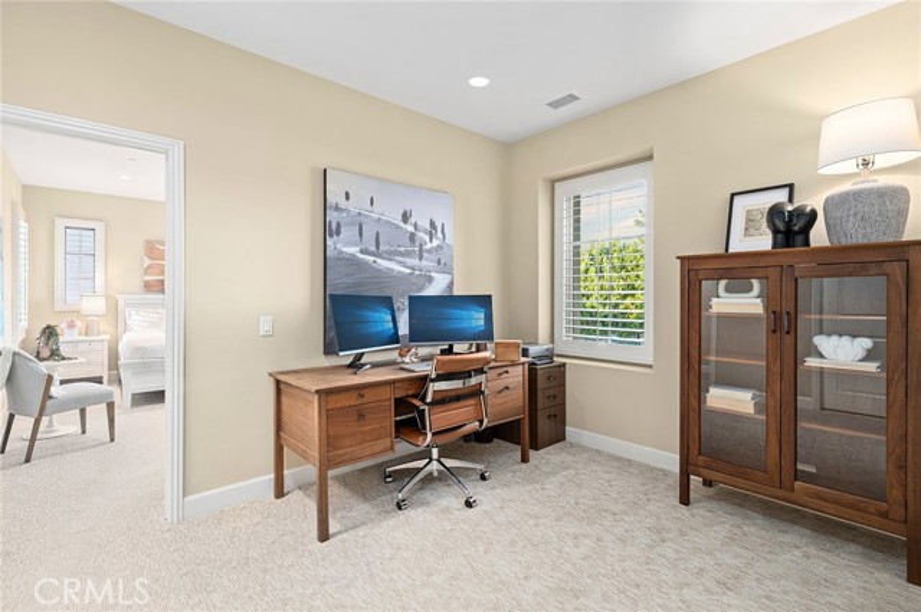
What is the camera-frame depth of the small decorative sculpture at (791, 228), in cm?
219.9
